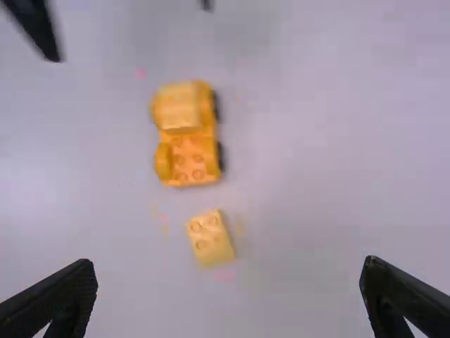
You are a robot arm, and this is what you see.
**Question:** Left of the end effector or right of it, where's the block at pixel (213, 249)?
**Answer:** left

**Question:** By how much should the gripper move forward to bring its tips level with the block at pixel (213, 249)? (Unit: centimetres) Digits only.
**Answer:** 11.6

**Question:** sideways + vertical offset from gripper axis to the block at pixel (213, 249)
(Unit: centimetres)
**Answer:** left: 1.2, down: 9.2

